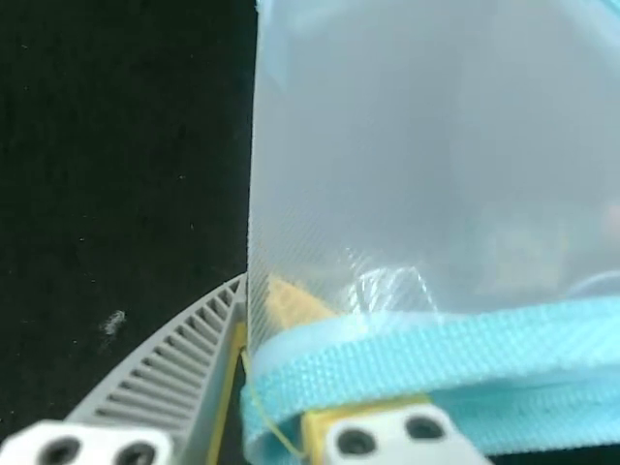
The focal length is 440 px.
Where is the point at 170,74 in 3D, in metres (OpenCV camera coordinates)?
(-0.066, -0.078, 0.227)

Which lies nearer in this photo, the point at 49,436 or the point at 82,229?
the point at 49,436

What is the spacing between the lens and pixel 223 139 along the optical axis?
0.738ft

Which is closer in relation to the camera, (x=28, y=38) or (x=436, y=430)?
(x=436, y=430)

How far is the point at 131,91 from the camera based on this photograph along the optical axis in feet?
0.74

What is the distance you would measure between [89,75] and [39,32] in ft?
0.12

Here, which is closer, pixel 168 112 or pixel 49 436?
pixel 49 436

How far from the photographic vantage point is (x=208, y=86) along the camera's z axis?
0.23 meters

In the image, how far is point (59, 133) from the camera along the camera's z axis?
219mm

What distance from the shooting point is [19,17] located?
0.740ft

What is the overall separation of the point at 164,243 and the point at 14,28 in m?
0.14

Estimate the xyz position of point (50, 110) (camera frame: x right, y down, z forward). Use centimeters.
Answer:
(-12.4, -5.8, 22.0)

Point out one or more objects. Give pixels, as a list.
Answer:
- pouch [436, 194]

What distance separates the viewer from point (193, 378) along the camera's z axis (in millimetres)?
92

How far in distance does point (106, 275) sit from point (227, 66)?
0.399 feet

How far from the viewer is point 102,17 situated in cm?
22.8

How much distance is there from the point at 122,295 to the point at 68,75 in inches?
4.52

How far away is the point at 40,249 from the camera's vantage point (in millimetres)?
211
